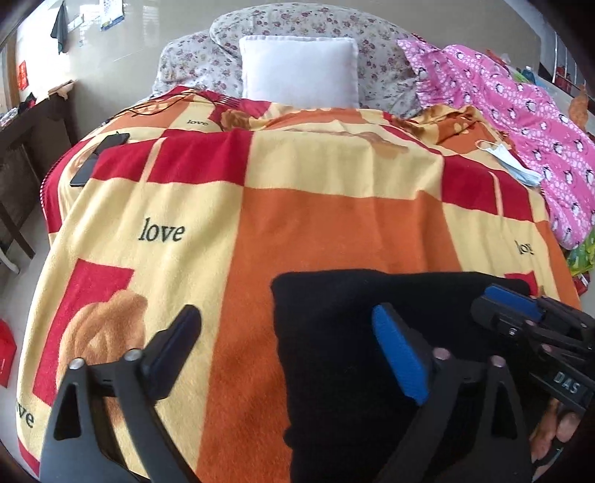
what is distance of the spot at (x=265, y=219) to the camera
(in centimetres)
21.0
Give me the range from the camera to the spot at (x=462, y=340). (in centimetres)
10.7
Point to a white pillow. It may not be in the frame, in which case answer "none".
(x=298, y=70)
